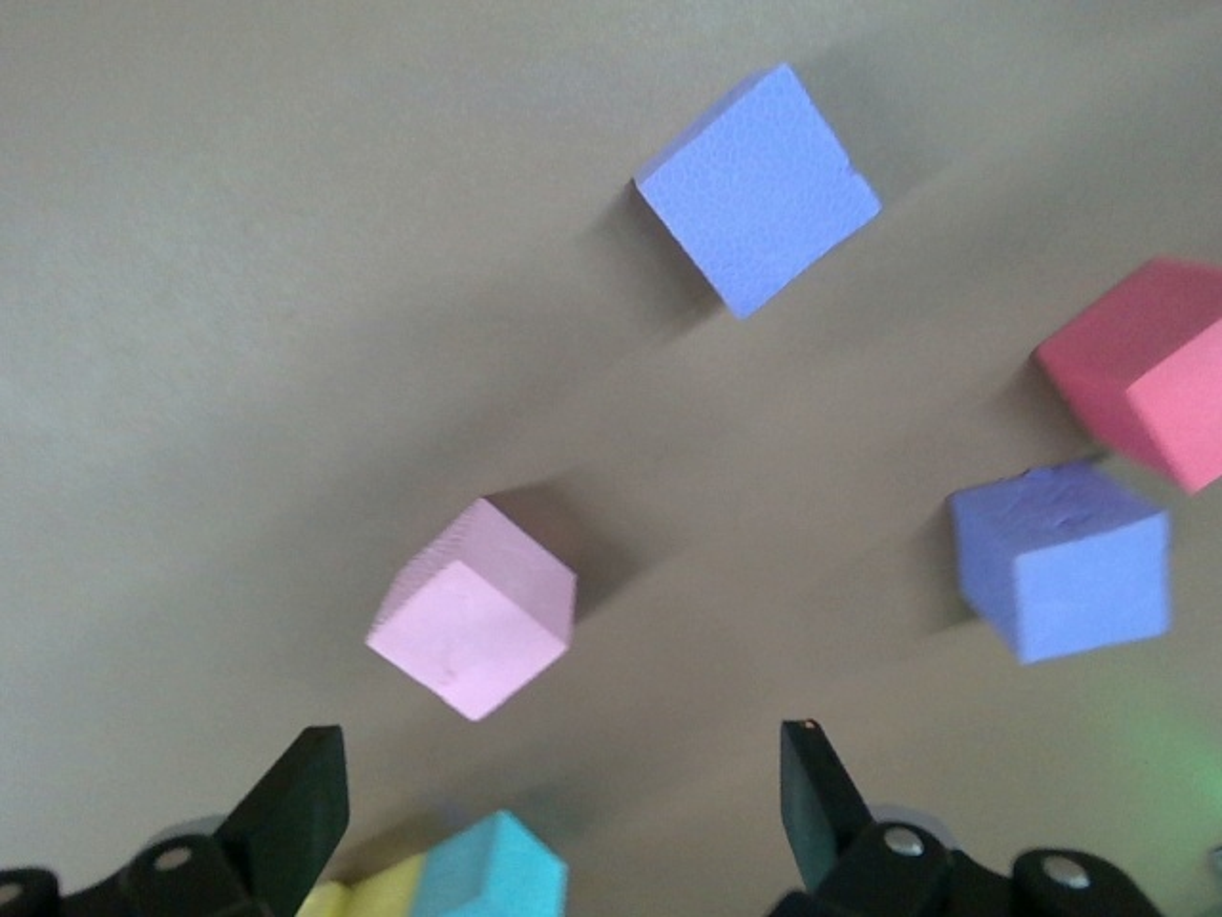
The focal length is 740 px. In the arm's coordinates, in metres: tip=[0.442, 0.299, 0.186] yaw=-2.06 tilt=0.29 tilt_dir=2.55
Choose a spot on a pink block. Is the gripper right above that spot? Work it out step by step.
Pink block: pixel (478, 616)
Going straight down, the gripper lands at: (599, 427)
Offset right in the picture ≈ -0.049 m
Offset up in the picture ≈ -0.060 m
Picture right, in the arm's axes = (cos(yaw), sin(yaw)) = (cos(-2.06), sin(-2.06)) = (-0.470, -0.883)
Picture up, in the arm's axes = (-sin(yaw), cos(yaw)) = (0.883, -0.470)
Move = offset right · picture right + offset up · picture up = -0.049 · (-0.470, -0.883) + (-0.060) · (0.883, -0.470) = (-0.030, 0.071) m
New position = tip + move = (0.442, 0.299) + (-0.030, 0.071) = (0.412, 0.370) m
Distance to move = √((-0.030)² + 0.071²) = 0.077 m
Lined up (within 0.02 m)? 0.077 ≥ 0.02, so no
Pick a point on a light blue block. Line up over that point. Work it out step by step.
Light blue block: pixel (757, 190)
Going straight down, the gripper lands at: (599, 427)
Offset right in the picture ≈ 0.056 m
Offset up in the picture ≈ 0.106 m
Picture right, in the arm's axes = (cos(yaw), sin(yaw)) = (cos(-2.06), sin(-2.06)) = (-0.470, -0.883)
Picture up, in the arm's axes = (-sin(yaw), cos(yaw)) = (0.883, -0.470)
Move = offset right · picture right + offset up · picture up = 0.056 · (-0.470, -0.883) + 0.106 · (0.883, -0.470) = (0.067, -0.099) m
New position = tip + move = (0.442, 0.299) + (0.067, -0.099) = (0.509, 0.200) m
Distance to move = √(0.067² + (-0.099)²) = 0.120 m
Lined up already (within 0.02 m)? 0.120 ≥ 0.02, so no
